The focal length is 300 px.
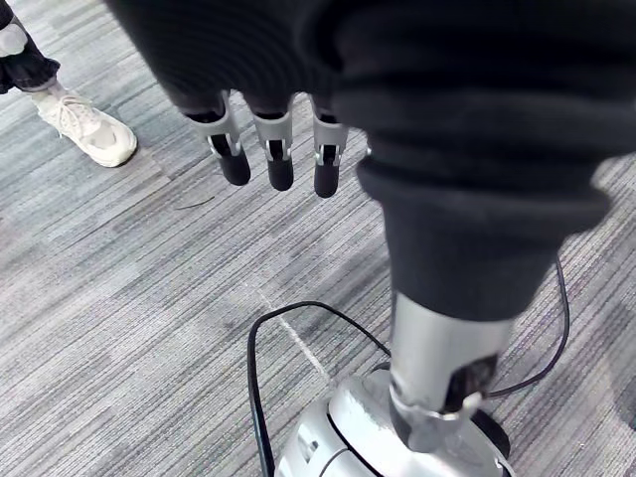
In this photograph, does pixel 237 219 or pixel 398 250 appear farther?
pixel 237 219

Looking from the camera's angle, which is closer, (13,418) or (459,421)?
(459,421)

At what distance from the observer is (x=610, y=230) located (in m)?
0.480

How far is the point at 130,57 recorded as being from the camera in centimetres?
77.7

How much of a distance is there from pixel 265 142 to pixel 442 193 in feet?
0.425

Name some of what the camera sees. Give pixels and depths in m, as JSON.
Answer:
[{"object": "white laced sneaker", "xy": [84, 130], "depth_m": 0.608}]

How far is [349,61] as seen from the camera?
58mm

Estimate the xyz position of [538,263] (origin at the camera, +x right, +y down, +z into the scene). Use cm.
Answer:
(4.8, 0.3, 6.7)

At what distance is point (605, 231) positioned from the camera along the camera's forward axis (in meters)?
0.480

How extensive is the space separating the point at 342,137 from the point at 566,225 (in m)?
0.125

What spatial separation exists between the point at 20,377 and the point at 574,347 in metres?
0.846

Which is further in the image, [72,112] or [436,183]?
[72,112]

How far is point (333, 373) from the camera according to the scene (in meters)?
0.432

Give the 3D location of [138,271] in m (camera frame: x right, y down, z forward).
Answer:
(-0.332, 0.041, 0.533)

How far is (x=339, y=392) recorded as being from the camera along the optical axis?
0.134 metres

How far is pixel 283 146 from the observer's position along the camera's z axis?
0.171m

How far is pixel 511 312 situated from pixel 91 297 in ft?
2.094

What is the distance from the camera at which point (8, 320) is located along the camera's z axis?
1.679ft
